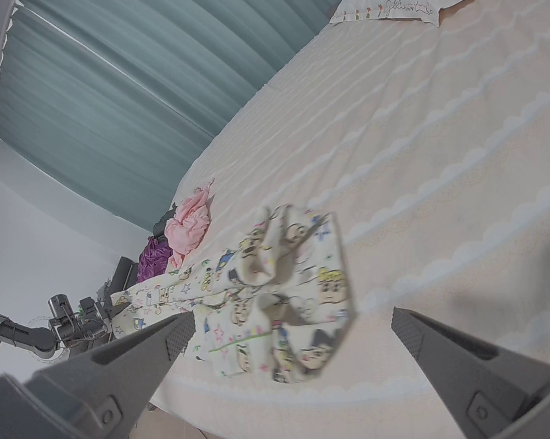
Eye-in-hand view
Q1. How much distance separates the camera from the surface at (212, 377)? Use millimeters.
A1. 269

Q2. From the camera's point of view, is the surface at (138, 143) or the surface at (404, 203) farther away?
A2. surface at (138, 143)

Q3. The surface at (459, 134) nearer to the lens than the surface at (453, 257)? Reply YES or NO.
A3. NO

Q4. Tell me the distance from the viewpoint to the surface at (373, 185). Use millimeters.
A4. 224

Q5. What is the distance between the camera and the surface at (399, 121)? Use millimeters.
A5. 230

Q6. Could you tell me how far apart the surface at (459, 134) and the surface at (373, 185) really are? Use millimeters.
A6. 112

